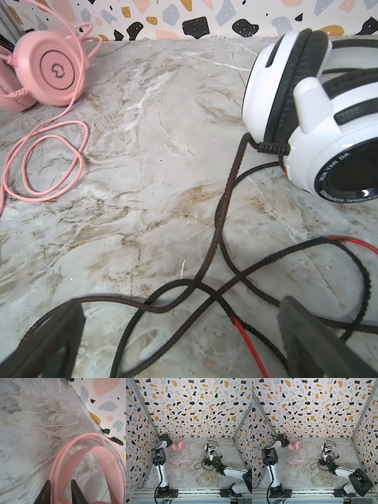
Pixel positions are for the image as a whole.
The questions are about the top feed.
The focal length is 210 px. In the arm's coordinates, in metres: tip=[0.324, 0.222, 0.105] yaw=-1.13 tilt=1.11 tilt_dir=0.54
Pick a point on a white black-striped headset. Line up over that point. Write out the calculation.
White black-striped headset: pixel (357, 131)
Going straight down, the gripper lands at: (201, 328)
Error right in the image ≈ 0.114 m
Error up in the image ≈ 0.089 m
Image right, in the arm's axes = (cos(yaw), sin(yaw)) = (cos(-1.13), sin(-1.13)) = (0.427, -0.904)
Image up, in the arm's axes = (-sin(yaw), cos(yaw)) = (0.904, 0.427)
Move = error right · image right + error up · image up = 0.114 · (0.427, -0.904) + 0.089 · (0.904, 0.427) = (0.129, -0.065) m
Target = tip + move = (0.324, 0.222) + (0.129, -0.065) = (0.453, 0.157) m
Length of the move = √(0.129² + (-0.065)²) = 0.144 m
Lined up before the move (within 0.02 m)? 0.144 ≥ 0.02, so no
